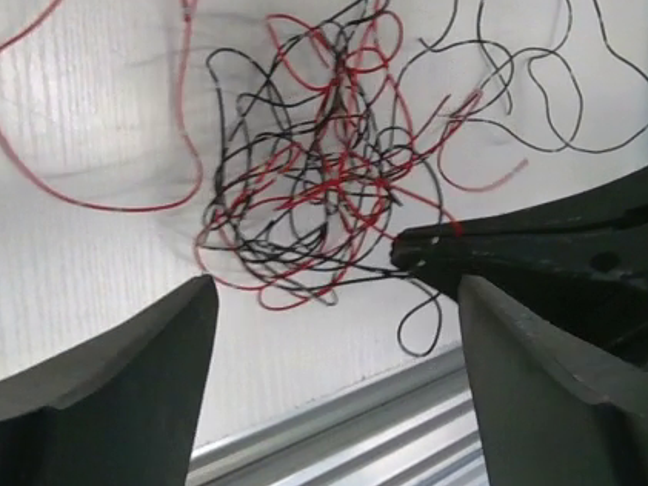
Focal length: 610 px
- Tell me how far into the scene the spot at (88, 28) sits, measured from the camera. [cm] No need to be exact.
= 23
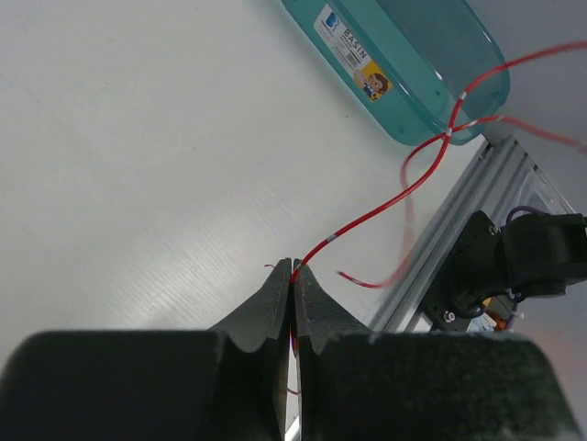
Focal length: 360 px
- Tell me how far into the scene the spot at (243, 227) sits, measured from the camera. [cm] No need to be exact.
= 37
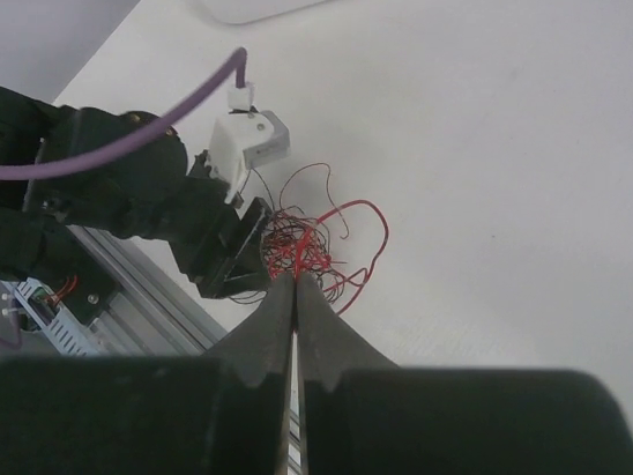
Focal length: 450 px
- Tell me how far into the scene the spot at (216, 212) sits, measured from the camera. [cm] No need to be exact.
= 35
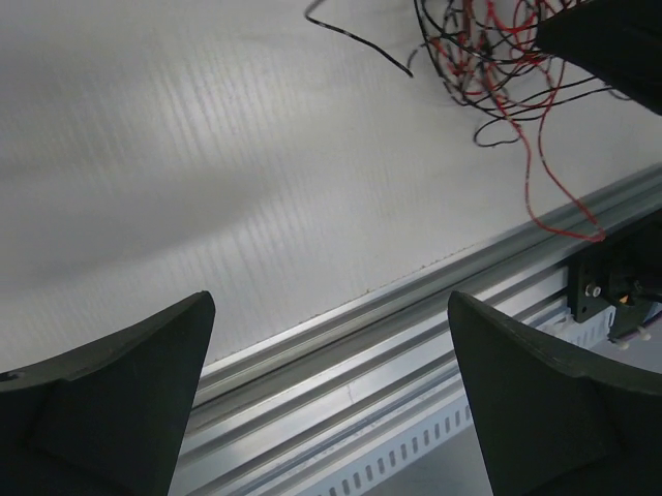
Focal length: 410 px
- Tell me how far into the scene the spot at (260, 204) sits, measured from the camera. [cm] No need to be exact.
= 22
